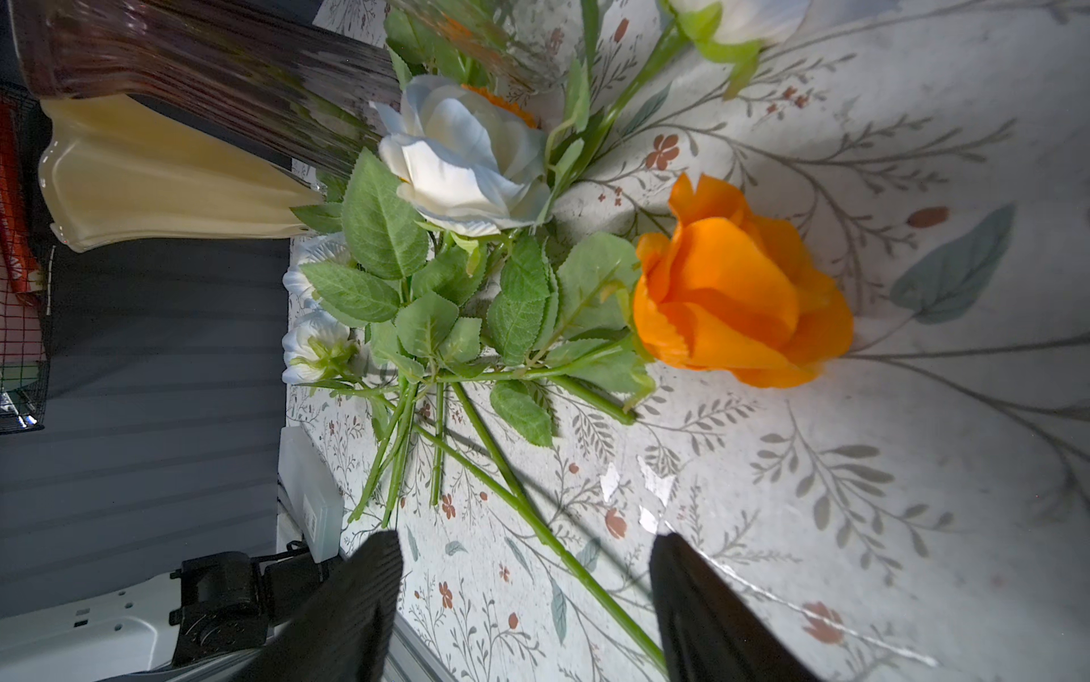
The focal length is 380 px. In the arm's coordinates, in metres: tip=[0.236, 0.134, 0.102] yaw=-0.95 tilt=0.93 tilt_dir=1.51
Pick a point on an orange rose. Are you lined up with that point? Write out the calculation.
Orange rose: pixel (736, 306)
Spot straight below the gripper: (695, 475)
Gap right in the picture ≈ 0.034 m
Gap up in the picture ≈ 0.059 m
Picture right, in the arm's axes = (cos(yaw), sin(yaw)) = (cos(-0.95), sin(-0.95)) = (0.582, -0.813)
Picture up, in the arm's axes = (-sin(yaw), cos(yaw)) = (0.813, 0.582)
Move = gap right · picture right + gap up · picture up = 0.034 · (0.582, -0.813) + 0.059 · (0.813, 0.582) = (0.068, 0.007) m
New position = tip + move = (0.236, 0.134) + (0.068, 0.007) = (0.304, 0.141) m
Length of the move = √(0.068² + 0.007²) = 0.068 m
Lined up (within 0.02 m)? 0.068 ≥ 0.02, so no
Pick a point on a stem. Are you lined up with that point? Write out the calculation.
Stem: pixel (565, 382)
Spot straight below the gripper: (695, 475)
Gap right in the picture ≈ -0.066 m
Gap up in the picture ≈ 0.035 m
Picture right, in the arm's axes = (cos(yaw), sin(yaw)) = (cos(-0.95), sin(-0.95)) = (0.582, -0.813)
Picture up, in the arm's axes = (-sin(yaw), cos(yaw)) = (0.813, 0.582)
Move = gap right · picture right + gap up · picture up = -0.066 · (0.582, -0.813) + 0.035 · (0.813, 0.582) = (-0.010, 0.074) m
New position = tip + move = (0.236, 0.134) + (-0.010, 0.074) = (0.226, 0.208) m
Length of the move = √((-0.010)² + 0.074²) = 0.075 m
Lined up (within 0.02 m)? 0.075 ≥ 0.02, so no
